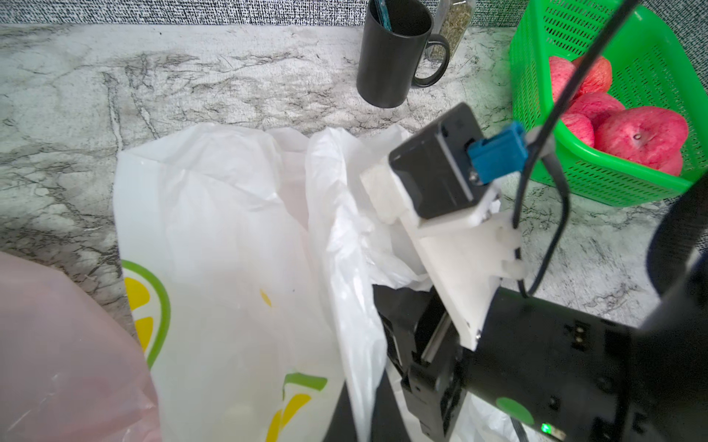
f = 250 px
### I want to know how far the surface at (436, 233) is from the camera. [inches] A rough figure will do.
4 inches, roughly.

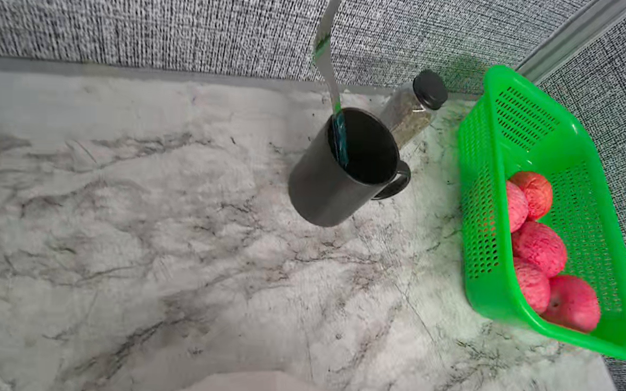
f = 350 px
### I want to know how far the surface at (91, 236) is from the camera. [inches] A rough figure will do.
12 inches, roughly.

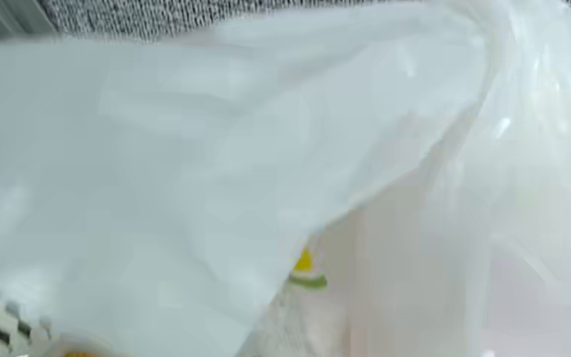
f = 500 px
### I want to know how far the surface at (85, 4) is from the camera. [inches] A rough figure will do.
18 inches, roughly.

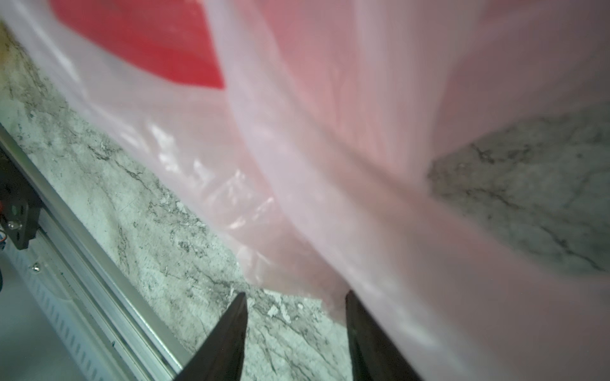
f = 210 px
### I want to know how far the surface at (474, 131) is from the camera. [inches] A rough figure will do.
4 inches, roughly.

